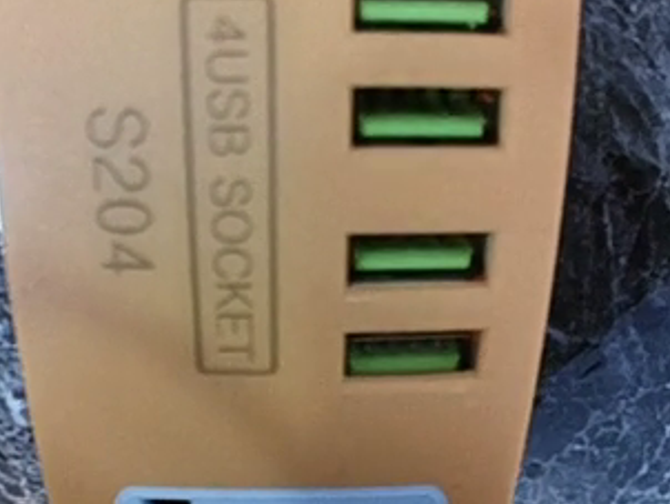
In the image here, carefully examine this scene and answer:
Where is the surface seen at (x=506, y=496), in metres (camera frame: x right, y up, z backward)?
(0.018, -0.026, -0.077)

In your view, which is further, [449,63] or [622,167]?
[622,167]

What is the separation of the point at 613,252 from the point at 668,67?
27 mm

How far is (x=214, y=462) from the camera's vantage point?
0.072m

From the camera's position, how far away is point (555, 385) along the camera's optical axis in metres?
0.112

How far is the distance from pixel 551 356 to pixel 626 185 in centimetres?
2.8

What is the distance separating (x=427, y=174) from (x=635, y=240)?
0.056m

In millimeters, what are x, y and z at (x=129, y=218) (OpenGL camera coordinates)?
(-17, 3, -62)

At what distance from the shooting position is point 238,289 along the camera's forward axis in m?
0.065

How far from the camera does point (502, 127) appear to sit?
61 mm

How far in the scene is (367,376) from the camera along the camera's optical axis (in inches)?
2.75

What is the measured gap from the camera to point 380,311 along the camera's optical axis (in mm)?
67

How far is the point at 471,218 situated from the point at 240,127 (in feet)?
0.068

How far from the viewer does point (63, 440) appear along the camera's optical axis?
70mm

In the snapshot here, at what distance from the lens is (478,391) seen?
7.1cm

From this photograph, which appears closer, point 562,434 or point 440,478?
point 440,478

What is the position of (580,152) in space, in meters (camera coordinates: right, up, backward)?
(0.034, 0.013, -0.100)

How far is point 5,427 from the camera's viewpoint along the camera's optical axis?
4.44 inches

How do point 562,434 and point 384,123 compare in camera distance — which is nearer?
point 384,123

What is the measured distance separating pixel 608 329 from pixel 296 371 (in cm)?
6.1
